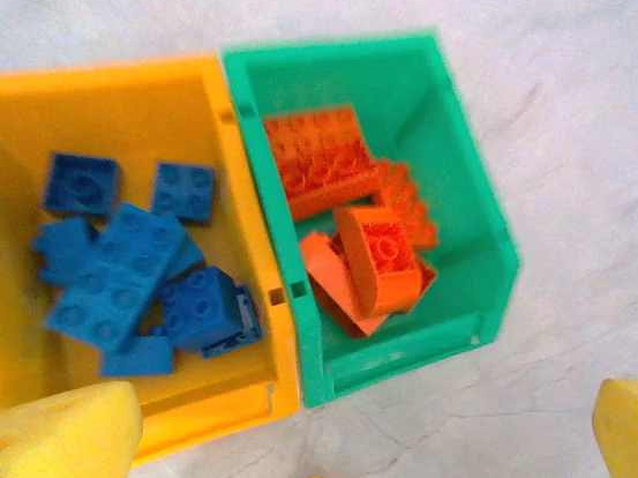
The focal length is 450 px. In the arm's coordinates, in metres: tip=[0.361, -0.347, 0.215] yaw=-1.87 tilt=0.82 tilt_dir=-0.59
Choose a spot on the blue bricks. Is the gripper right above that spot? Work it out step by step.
Blue bricks: at (127, 267)
Where the gripper would land: (279, 392)
Offset right in the picture ≈ -0.073 m
Offset up in the picture ≈ 0.055 m
Picture right, in the arm's axes = (cos(yaw), sin(yaw)) = (cos(-1.87), sin(-1.87)) = (-0.295, -0.956)
Picture up, in the arm's axes = (-sin(yaw), cos(yaw)) = (0.956, -0.295)
Move = offset right × picture right + offset up × picture up = -0.073 × (-0.295, -0.956) + 0.055 × (0.956, -0.295) = (0.074, 0.054) m
Target = tip + move = (0.361, -0.347) + (0.074, 0.054) = (0.435, -0.293) m
Length of the move = √(0.074² + 0.054²) = 0.092 m
Lined up (within 0.02 m)? 0.092 ≥ 0.02, so no
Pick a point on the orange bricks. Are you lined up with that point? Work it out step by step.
Orange bricks: at (323, 163)
Where the gripper would land: (279, 392)
Offset right in the picture ≈ 0.021 m
Offset up in the picture ≈ 0.130 m
Picture right, in the arm's axes = (cos(yaw), sin(yaw)) = (cos(-1.87), sin(-1.87)) = (-0.295, -0.956)
Picture up, in the arm's axes = (-sin(yaw), cos(yaw)) = (0.956, -0.295)
Move = offset right × picture right + offset up × picture up = 0.021 × (-0.295, -0.956) + 0.130 × (0.956, -0.295) = (0.118, -0.058) m
Target = tip + move = (0.361, -0.347) + (0.118, -0.058) = (0.479, -0.405) m
Length of the move = √(0.118² + (-0.058)²) = 0.131 m
Lined up (within 0.02 m)? 0.131 ≥ 0.02, so no
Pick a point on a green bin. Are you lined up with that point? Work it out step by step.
Green bin: at (490, 226)
Where the gripper would land: (279, 392)
Offset right in the picture ≈ 0.101 m
Offset up in the picture ≈ 0.082 m
Picture right, in the arm's axes = (cos(yaw), sin(yaw)) = (cos(-1.87), sin(-1.87)) = (-0.295, -0.956)
Picture up, in the arm's axes = (-sin(yaw), cos(yaw)) = (0.956, -0.295)
Move = offset right × picture right + offset up × picture up = 0.101 × (-0.295, -0.956) + 0.082 × (0.956, -0.295) = (0.049, -0.121) m
Target = tip + move = (0.361, -0.347) + (0.049, -0.121) = (0.410, -0.468) m
Length of the move = √(0.049² + (-0.121)²) = 0.131 m
Lined up (within 0.02 m)? 0.131 ≥ 0.02, so no
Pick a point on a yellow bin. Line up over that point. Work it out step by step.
Yellow bin: at (115, 88)
Where the gripper would land: (279, 392)
Offset right in the picture ≈ -0.086 m
Offset up in the picture ≈ 0.133 m
Picture right, in the arm's axes = (cos(yaw), sin(yaw)) = (cos(-1.87), sin(-1.87)) = (-0.295, -0.956)
Picture up, in the arm's axes = (-sin(yaw), cos(yaw)) = (0.956, -0.295)
Move = offset right × picture right + offset up × picture up = -0.086 × (-0.295, -0.956) + 0.133 × (0.956, -0.295) = (0.153, 0.043) m
Target = tip + move = (0.361, -0.347) + (0.153, 0.043) = (0.514, -0.304) m
Length of the move = √(0.153² + 0.043²) = 0.159 m
Lined up to begin with (within 0.02 m)? 0.159 ≥ 0.02, so no
